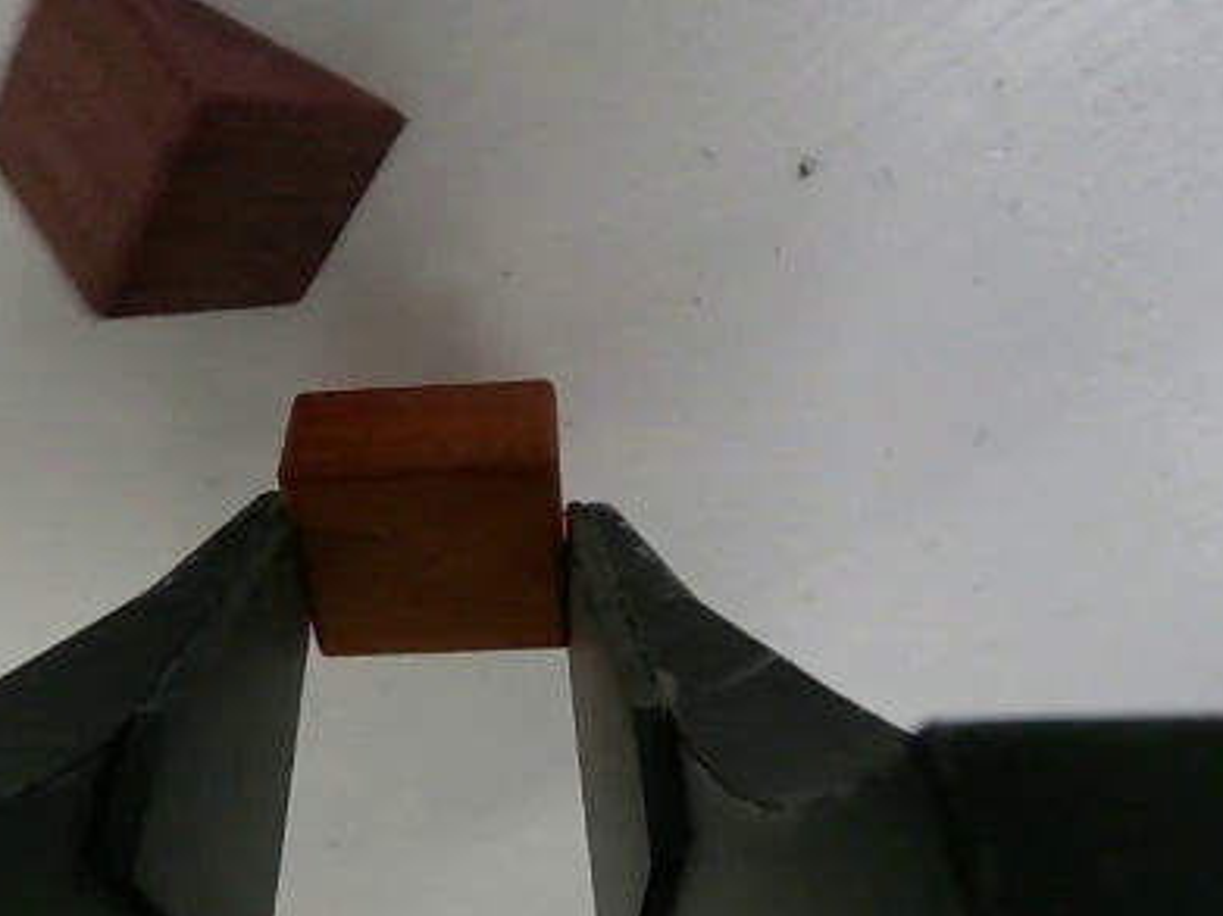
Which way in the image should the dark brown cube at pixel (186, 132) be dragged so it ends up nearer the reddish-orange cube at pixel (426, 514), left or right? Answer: right
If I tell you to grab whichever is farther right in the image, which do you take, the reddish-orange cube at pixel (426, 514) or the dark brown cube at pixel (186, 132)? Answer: the reddish-orange cube
